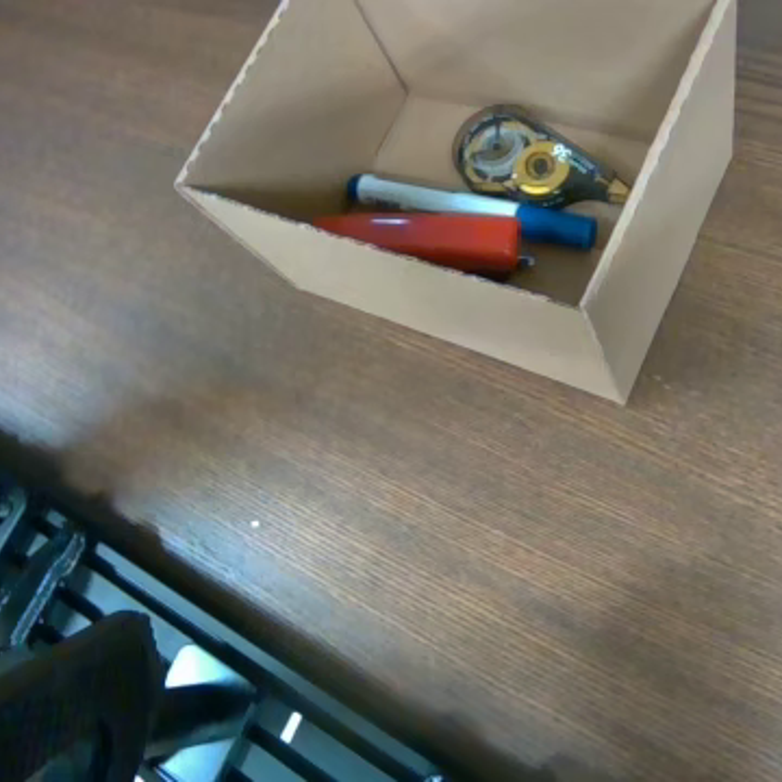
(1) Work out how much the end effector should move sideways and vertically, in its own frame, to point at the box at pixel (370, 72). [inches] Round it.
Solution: The gripper should go 3 inches to the left and 3 inches up.
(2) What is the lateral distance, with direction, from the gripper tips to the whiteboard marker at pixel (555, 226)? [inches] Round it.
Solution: 1 inch to the right.
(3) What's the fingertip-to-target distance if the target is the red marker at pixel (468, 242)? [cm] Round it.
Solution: 25 centimeters.
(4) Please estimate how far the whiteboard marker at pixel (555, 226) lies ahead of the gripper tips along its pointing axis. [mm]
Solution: 264 millimeters.
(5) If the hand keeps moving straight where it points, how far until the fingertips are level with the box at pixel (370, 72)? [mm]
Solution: 331 millimeters.
